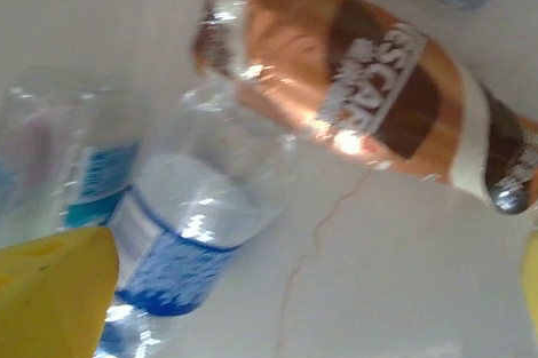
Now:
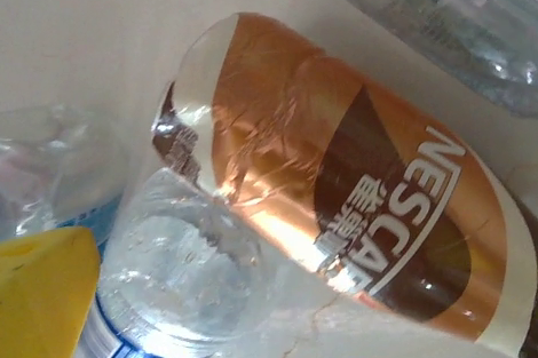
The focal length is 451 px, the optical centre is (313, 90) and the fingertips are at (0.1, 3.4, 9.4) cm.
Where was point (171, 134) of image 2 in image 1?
[211, 31]
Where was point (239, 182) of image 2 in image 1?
[265, 58]
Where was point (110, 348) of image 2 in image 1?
[149, 236]
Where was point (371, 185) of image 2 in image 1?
[363, 44]
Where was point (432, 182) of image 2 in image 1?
[406, 42]
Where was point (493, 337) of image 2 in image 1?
[462, 164]
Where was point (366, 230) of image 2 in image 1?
[364, 75]
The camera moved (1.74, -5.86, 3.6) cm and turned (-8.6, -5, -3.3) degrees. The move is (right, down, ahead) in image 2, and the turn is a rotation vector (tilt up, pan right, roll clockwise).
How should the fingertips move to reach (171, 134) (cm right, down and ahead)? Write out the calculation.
In image 1: (211, 31)
Lens distortion: small
Without the rotation = (211, 31) rotated by (8.6, 5, 3.3) degrees = (255, -43)
Parallax in y = -43 - 134 = -177 px
Pixels from centre = -43 - 90 = -133 px
Depth = (focal length * move down - pixels from centre * move ahead) / parallax = (451 * (-5.86) - (-133) * 3.6) / (-177) = (-2642.86 - (-478.8)) / (-177) = -2164.06 / (-177) = 12.2 cm
Right of the camera = (x - centre x) * depth / focal length = (171 - 313) * 12.2 / 451 = -3.8 cm
Down from the camera = (y - centre y) * depth / focal length = (134 - 90) * 12.2 / 451 = 1.2 cm
Offset = (right, down, depth) - fingertips = (-3.8, 1.2, 12.2) - (0.1, 3.4, 9.4) = (-3.9, -2.2, 2.8) cm
Is that point where the fingertips would close? no
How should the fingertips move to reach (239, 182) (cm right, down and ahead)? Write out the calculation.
In image 1: (265, 58)
Lens distortion: small
Without the rotation = (265, 58) rotated by (8.6, 5, 3.3) degrees = (308, -13)
Parallax in y = -13 - 182 = -195 px
Pixels from centre = -13 - 90 = -103 px
Depth = (focal length * move down - pixels from centre * move ahead) / parallax = (451 * (-5.86) - (-103) * 3.6) / (-195) = (-2642.86 - (-370.8)) / (-195) = -2272.06 / (-195) = 11.7 cm
Right of the camera = (x - centre x) * depth / focal length = (239 - 313) * 11.7 / 451 = -1.9 cm
Down from the camera = (y - centre y) * depth / focal length = (182 - 90) * 11.7 / 451 = 2.4 cm
Offset = (right, down, depth) - fingertips = (-1.9, 2.4, 11.7) - (0.1, 3.4, 9.4) = (-2.0, -1.0, 2.3) cm
Is that point where the fingertips would close? no
